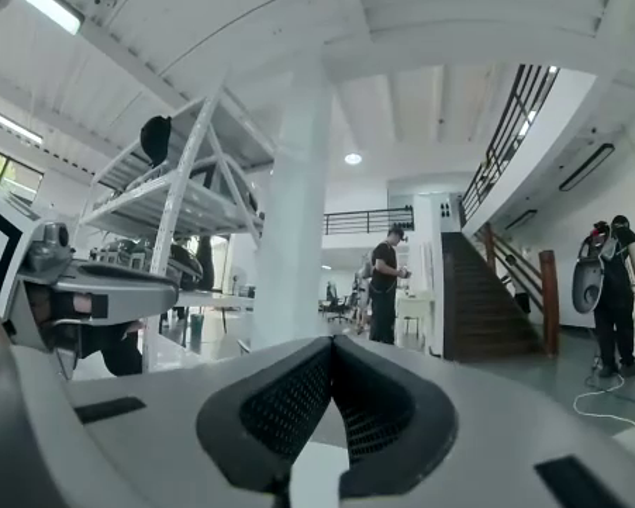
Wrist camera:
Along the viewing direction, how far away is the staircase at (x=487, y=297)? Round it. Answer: Maybe 277 cm.
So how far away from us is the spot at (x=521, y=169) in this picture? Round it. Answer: That's 201 cm.
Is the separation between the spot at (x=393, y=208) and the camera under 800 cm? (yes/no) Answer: Yes.
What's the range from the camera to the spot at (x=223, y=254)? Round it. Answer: Roughly 618 cm.
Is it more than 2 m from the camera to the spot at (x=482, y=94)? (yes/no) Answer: Yes.
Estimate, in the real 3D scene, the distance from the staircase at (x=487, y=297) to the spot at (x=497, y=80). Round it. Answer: 465 cm
